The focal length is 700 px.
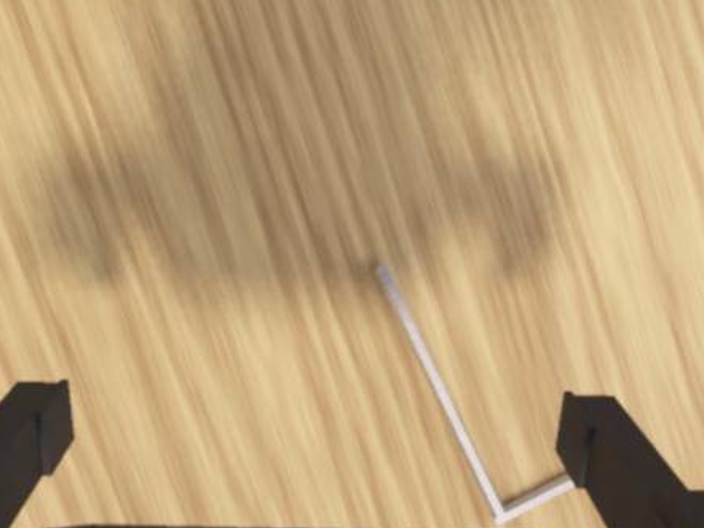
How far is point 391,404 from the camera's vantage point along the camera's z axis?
0.209 meters

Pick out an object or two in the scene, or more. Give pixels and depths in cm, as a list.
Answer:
- hex key [454,415]: 20.7 cm

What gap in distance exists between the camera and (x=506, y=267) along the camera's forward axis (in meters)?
0.211

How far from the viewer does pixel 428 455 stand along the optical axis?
8.28 inches

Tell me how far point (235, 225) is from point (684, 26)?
0.147m

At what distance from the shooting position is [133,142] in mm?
199

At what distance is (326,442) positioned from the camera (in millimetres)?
207

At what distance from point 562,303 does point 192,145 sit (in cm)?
12.0

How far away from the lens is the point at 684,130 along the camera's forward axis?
0.707ft

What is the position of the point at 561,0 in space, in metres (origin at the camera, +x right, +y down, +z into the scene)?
(0.062, -0.078, 0.210)

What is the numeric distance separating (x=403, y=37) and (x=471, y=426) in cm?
11.8

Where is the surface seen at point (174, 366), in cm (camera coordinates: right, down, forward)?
(-5.2, 3.0, 20.2)

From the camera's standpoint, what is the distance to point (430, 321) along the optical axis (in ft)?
0.686

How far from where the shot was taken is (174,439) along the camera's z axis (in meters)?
0.202

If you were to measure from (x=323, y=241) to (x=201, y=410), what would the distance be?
6.1cm
